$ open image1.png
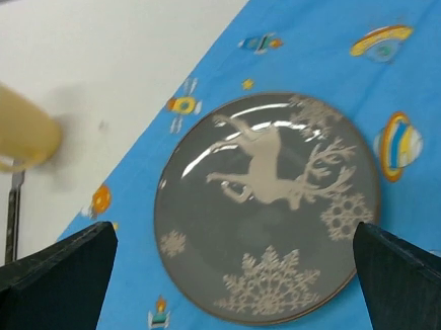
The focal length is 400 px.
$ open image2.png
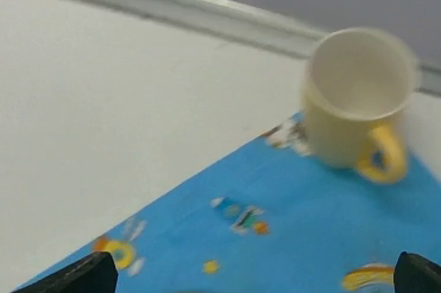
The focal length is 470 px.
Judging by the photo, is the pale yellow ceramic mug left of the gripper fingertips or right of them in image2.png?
Right.

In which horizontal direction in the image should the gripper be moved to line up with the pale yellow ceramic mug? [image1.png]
Left.

